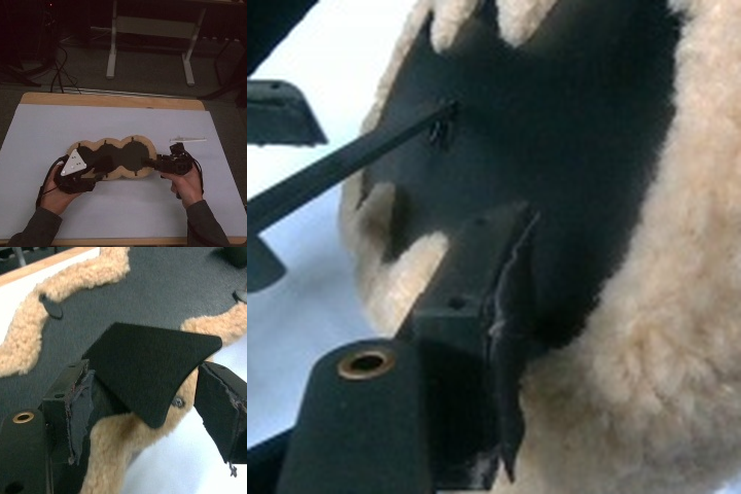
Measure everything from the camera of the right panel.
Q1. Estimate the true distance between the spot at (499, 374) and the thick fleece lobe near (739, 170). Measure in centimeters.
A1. 3.9 centimeters

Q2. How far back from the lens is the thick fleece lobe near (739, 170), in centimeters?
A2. 7.5 centimeters

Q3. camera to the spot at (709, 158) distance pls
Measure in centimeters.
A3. 7.8 centimeters

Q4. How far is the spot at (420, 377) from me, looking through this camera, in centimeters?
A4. 7.2 centimeters

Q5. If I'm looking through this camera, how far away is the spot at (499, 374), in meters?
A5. 0.081 meters

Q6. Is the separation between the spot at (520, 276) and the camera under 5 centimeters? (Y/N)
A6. N

